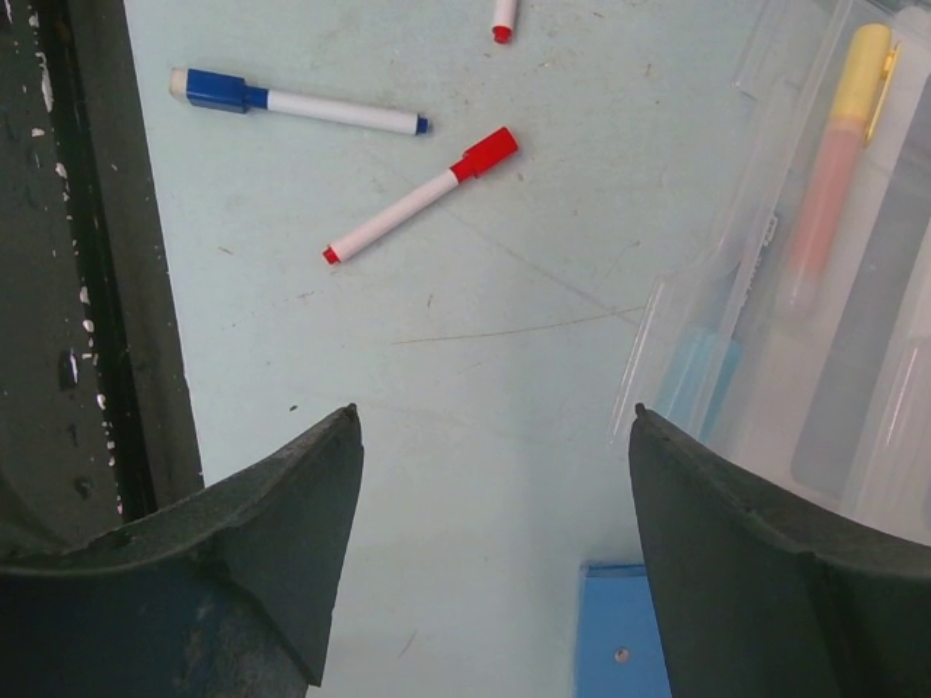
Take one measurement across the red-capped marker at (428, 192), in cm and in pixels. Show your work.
Real size ≈ 10.5 cm
Edges: (328, 259), (513, 136)
Size in the image = √((513 − 328)² + (259 − 136)²) = 222 px
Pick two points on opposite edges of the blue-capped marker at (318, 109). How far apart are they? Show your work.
Real size ≈ 11.2 cm
Edges: (171, 83), (428, 130)
Size in the image = √((428 − 171)² + (130 − 83)²) = 261 px
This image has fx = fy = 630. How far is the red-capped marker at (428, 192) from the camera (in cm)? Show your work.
Depth = focal length × real size ÷ size in the image = 630 × 10.5 ÷ 222 = 29.8 cm
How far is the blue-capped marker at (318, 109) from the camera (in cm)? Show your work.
Depth = focal length × real size ÷ size in the image = 630 × 11.2 ÷ 261 = 27.0 cm
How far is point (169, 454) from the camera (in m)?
0.285
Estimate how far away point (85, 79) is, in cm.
27.0
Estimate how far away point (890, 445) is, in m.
0.197
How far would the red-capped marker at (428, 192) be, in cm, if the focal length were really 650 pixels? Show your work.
Depth = focal length × real size ÷ size in the image = 650 × 10.5 ÷ 222 = 30.7 cm
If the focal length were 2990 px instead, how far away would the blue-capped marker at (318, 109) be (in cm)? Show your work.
Depth = focal length × real size ÷ size in the image = 2990 × 11.2 ÷ 261 = 128.3 cm
